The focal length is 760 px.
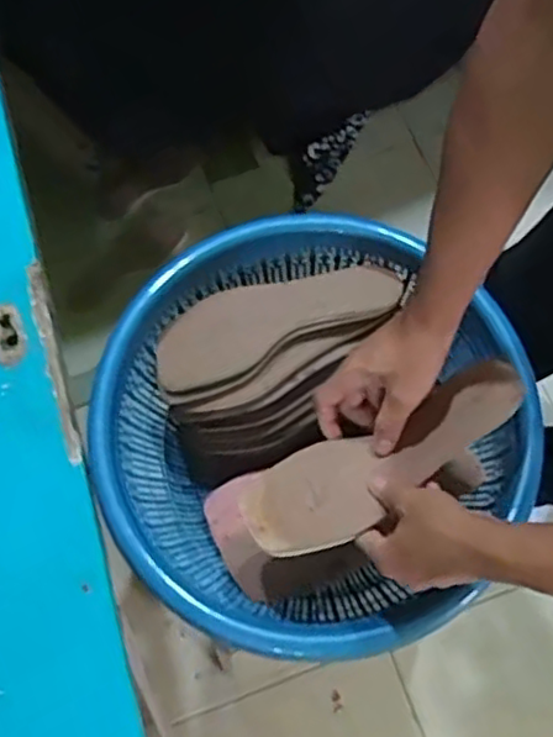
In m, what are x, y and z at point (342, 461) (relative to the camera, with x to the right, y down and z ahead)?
(0.054, 0.074, 0.623)

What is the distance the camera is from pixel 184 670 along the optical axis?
1.128 meters

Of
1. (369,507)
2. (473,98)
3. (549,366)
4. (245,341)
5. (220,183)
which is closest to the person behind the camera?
(473,98)

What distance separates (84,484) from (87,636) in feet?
0.387

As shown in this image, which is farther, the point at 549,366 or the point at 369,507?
the point at 549,366

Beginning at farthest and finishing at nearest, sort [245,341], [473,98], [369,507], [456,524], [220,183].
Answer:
[220,183] > [245,341] > [369,507] > [456,524] > [473,98]

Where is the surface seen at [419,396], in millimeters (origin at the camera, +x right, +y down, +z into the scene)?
(108, 21, 579)

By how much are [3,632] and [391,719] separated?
2.278 feet

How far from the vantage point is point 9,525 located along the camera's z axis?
0.636 metres

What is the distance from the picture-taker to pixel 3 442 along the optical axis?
65.1 centimetres

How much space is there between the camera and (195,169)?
4.603 ft

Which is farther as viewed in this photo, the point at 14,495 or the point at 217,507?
the point at 217,507

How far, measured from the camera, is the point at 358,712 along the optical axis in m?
1.118

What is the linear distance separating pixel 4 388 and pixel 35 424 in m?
0.042

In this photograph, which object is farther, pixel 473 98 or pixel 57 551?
pixel 57 551

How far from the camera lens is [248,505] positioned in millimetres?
629

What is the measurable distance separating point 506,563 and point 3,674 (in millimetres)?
386

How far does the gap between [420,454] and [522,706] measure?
689mm

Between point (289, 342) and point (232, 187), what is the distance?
71.8 centimetres

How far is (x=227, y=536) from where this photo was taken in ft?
2.458

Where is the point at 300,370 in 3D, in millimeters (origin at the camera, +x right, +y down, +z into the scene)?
(23, 2, 737)

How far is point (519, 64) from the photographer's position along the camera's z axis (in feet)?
1.375

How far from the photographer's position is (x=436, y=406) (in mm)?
606
